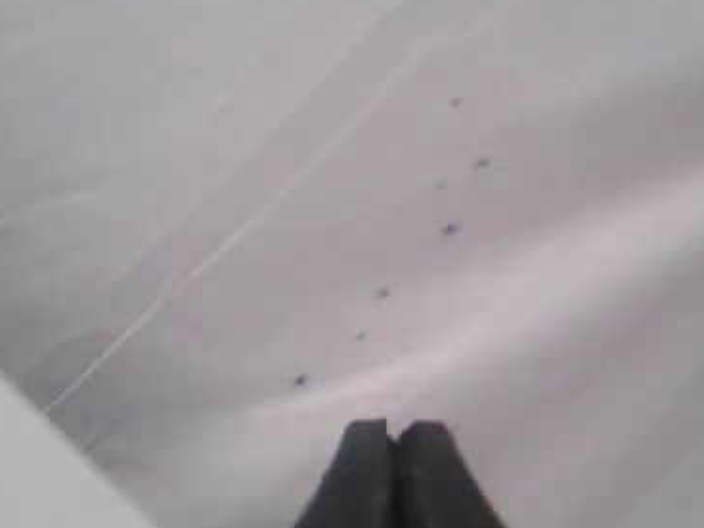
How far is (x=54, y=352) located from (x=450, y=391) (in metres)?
0.328

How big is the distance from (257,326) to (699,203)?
0.389m

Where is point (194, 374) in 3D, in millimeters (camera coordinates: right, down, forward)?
(-130, 91, 788)

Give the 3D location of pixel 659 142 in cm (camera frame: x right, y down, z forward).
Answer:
(25.5, -10.1, 77.4)

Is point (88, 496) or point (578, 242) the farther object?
point (578, 242)

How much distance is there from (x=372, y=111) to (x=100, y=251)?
243mm

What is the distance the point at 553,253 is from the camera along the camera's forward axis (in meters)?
0.788

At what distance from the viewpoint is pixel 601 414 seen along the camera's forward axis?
82.4 cm

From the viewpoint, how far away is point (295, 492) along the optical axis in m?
0.815

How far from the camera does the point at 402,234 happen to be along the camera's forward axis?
2.534 ft

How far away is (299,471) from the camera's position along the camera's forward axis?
2.665 feet

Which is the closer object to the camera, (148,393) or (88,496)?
(88,496)

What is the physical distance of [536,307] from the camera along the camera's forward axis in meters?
0.797

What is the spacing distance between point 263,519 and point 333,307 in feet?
0.643

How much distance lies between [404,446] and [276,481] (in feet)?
2.385

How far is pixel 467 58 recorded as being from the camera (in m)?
0.742

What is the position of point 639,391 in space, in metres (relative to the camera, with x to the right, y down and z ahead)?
(0.252, 0.111, 0.823)

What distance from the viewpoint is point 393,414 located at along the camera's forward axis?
31.80 inches

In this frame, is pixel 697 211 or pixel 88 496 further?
pixel 697 211

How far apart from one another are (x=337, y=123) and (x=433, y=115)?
77 mm

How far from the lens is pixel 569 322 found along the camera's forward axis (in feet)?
2.632
